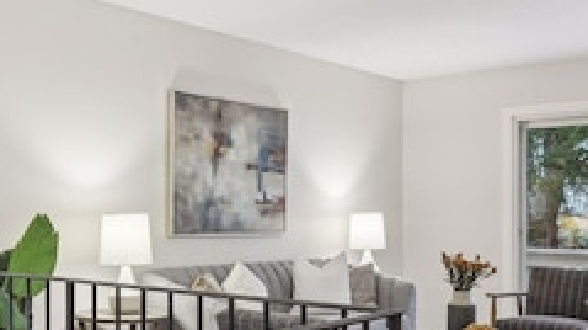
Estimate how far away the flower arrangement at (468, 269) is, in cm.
508.6
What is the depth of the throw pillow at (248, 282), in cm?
477.0
